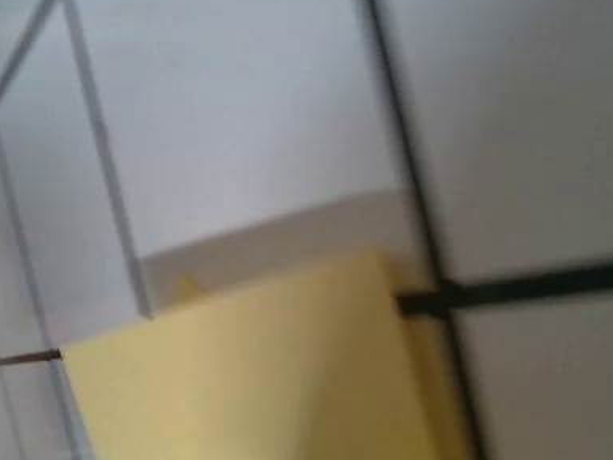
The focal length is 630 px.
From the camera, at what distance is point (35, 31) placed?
0.638ft

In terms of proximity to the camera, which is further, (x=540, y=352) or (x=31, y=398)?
(x=31, y=398)

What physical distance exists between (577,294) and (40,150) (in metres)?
0.184

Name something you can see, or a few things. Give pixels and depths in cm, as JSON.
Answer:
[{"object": "paper", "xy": [259, 380], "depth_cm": 11.6}]

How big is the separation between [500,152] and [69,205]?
153 mm

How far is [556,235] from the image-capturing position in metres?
0.075

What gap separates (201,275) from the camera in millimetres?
140

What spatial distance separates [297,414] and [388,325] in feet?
0.093

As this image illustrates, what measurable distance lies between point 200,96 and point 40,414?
20.4 cm

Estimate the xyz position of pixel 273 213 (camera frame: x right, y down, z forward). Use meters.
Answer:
(-0.006, -0.003, 0.116)

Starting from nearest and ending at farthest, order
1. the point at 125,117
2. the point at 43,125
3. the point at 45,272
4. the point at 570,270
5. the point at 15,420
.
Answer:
1. the point at 570,270
2. the point at 125,117
3. the point at 43,125
4. the point at 45,272
5. the point at 15,420

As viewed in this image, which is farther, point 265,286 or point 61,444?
point 61,444

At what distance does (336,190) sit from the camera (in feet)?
0.336

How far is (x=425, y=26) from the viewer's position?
0.085 m

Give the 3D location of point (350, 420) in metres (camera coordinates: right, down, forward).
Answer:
(0.007, 0.031, 0.102)

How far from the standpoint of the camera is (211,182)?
130mm

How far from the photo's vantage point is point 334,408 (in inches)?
4.09

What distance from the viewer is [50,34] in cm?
18.5
